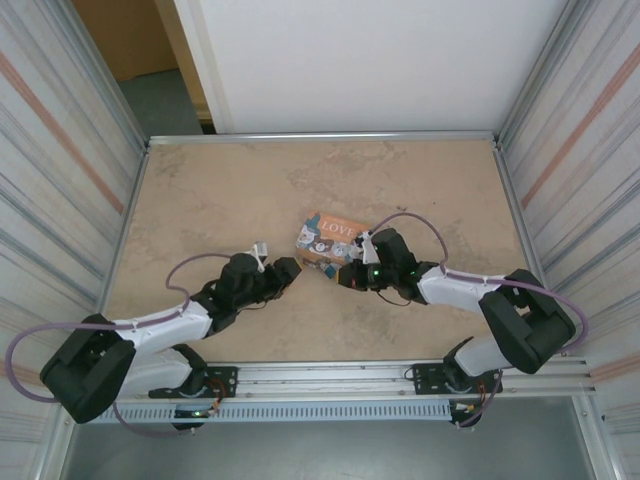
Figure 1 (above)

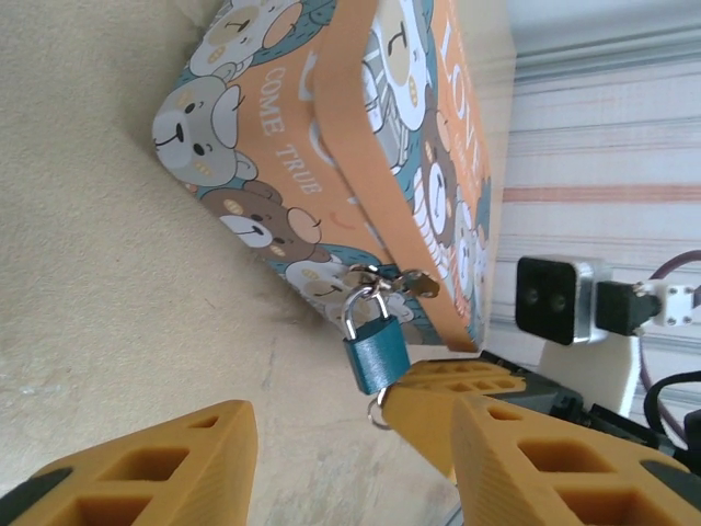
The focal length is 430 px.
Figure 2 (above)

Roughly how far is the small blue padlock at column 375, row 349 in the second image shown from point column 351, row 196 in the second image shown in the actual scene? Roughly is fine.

Looks like 69 millimeters.

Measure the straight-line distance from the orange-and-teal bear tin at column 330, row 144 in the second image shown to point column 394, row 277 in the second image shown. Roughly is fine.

They're about 67 millimeters apart.

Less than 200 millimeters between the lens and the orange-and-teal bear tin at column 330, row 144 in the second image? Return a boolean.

true

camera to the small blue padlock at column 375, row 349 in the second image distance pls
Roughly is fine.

Looks like 168 millimeters.

